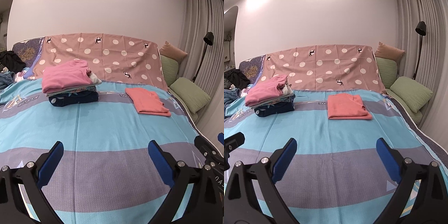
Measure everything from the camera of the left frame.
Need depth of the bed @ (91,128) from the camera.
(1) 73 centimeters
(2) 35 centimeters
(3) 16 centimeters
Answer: 2
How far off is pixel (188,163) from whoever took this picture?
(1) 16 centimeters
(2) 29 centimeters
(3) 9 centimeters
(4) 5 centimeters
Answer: 2
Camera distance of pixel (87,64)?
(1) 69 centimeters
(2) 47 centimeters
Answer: 2
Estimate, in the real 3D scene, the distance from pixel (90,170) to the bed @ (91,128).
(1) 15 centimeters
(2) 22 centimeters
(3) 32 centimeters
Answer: 1
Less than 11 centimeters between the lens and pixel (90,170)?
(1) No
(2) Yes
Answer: 1
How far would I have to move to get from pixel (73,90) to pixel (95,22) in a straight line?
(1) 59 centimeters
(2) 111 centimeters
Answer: 2
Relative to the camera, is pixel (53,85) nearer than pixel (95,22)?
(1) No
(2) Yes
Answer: 2
